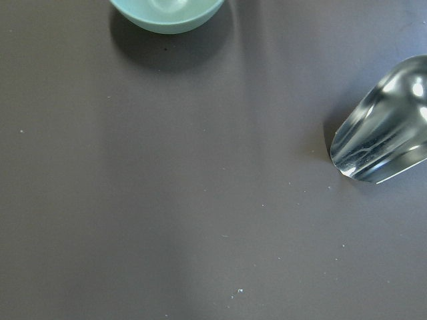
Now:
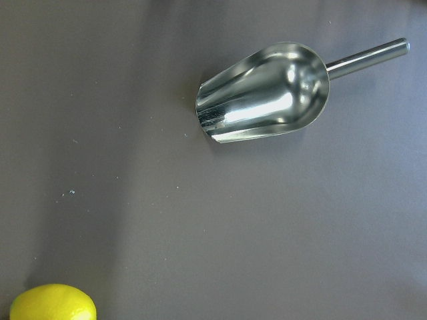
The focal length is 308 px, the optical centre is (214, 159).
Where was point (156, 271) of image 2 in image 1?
out of view
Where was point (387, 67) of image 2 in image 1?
out of view
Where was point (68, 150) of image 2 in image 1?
[221, 247]
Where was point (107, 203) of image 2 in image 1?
[279, 289]
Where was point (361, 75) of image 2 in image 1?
out of view
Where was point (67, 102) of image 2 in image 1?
[204, 199]
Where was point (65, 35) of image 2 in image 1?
[179, 134]
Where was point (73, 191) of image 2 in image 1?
[240, 289]
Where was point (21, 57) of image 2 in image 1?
[145, 172]
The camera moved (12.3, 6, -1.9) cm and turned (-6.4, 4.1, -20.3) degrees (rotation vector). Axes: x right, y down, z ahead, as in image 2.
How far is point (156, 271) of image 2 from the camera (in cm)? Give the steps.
Same point in image 1: out of view, so can't triangulate
Depth ≈ 36.7 cm
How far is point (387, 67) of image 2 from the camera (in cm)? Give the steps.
Same point in image 1: out of view, so can't triangulate
Depth ≈ 39.0 cm
